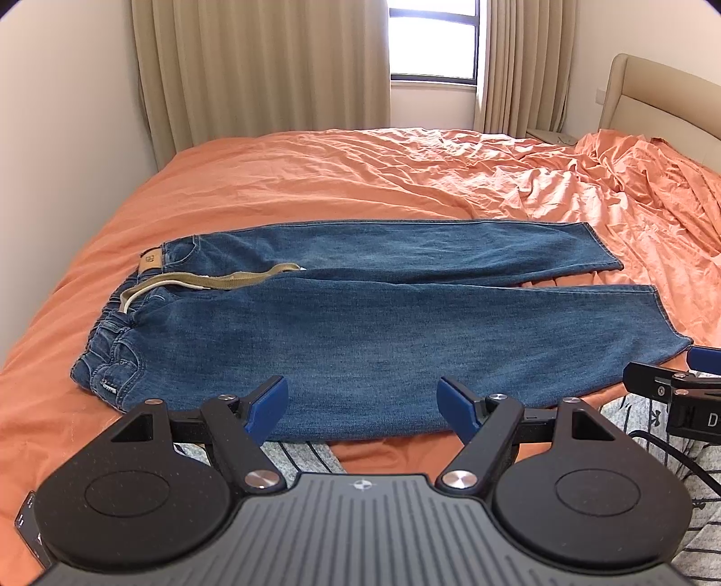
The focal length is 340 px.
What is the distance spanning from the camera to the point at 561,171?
94.7cm

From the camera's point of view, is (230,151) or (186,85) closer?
(230,151)

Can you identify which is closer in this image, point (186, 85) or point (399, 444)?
point (399, 444)

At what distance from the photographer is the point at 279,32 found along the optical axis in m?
1.263

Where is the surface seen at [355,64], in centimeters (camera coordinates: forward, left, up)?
(143.7, 2.3, 123.1)

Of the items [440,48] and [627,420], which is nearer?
[627,420]

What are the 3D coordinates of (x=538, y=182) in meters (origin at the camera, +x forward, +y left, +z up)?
(0.825, -0.514, 0.340)

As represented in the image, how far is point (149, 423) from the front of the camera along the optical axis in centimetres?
7.6

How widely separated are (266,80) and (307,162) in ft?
3.201

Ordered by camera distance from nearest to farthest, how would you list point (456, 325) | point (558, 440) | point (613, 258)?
point (558, 440) < point (456, 325) < point (613, 258)

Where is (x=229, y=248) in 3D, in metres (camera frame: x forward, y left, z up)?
(0.555, 0.229, 0.093)

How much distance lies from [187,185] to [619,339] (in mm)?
1019

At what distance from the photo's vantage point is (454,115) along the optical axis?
1776mm

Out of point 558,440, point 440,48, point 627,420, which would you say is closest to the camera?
point 558,440

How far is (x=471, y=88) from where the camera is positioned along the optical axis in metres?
1.671

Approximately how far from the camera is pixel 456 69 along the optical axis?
1.701 metres

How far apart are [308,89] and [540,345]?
169.4cm

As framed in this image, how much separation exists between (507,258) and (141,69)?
1.975 metres

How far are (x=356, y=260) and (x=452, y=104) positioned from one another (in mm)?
1725

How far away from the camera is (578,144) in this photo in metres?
1.188

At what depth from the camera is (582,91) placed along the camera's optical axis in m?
1.459

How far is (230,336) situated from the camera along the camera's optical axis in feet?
1.258

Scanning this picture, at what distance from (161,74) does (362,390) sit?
1.935m
